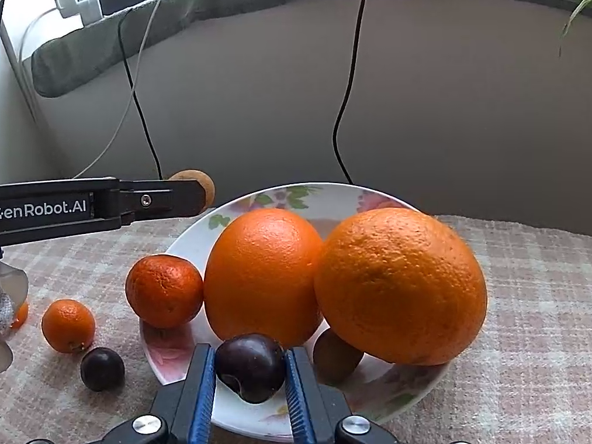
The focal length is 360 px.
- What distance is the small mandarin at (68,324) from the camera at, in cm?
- 20.8 centimetres
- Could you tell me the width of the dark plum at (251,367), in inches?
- 0.9 inches
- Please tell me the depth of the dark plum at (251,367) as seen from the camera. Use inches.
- 4.4 inches
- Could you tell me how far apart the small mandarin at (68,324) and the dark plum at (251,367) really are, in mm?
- 149 millimetres
